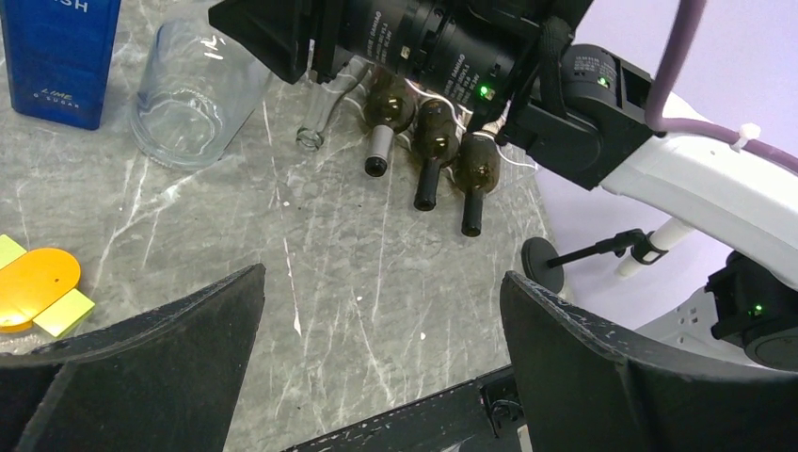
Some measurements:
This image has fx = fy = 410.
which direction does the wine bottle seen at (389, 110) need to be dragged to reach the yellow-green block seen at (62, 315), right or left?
left
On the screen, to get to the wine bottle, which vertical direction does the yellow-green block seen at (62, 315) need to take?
up
